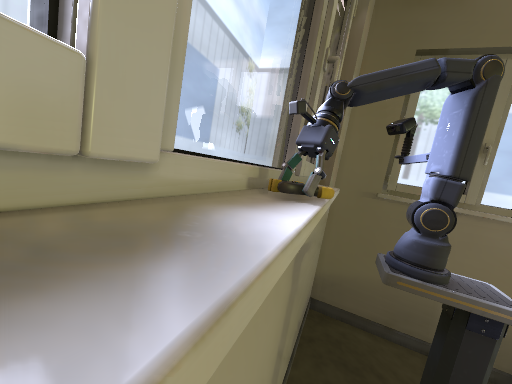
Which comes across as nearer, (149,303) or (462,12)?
(149,303)

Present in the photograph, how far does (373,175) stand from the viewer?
1721mm

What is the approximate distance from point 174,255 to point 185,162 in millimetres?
162

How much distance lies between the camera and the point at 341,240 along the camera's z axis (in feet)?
6.024

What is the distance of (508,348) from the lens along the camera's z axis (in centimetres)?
146.0

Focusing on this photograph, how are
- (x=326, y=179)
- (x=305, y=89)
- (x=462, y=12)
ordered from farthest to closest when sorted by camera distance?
(x=462, y=12)
(x=326, y=179)
(x=305, y=89)

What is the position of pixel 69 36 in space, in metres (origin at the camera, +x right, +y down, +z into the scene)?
(-0.116, -0.097, 0.135)

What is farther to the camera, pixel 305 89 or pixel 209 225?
pixel 305 89

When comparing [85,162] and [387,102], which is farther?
[387,102]

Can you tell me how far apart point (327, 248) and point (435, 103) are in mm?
2696

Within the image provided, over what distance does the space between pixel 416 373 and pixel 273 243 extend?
2.054m

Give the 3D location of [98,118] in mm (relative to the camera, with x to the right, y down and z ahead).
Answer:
(-101, -47, 139)

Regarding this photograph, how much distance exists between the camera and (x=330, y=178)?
128.0cm

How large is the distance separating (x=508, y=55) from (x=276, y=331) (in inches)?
88.78

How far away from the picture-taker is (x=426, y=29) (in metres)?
1.548

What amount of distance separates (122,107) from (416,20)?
87.70 inches

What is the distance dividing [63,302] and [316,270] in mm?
2063

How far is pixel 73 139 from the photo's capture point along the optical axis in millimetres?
129

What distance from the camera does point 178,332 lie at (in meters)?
0.064

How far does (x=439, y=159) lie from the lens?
0.507 m

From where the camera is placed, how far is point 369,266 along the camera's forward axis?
176.3 cm

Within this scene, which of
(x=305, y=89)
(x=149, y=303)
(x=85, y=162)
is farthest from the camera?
(x=305, y=89)

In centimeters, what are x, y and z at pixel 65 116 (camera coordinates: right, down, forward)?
(-10.8, -4.3, 12.4)
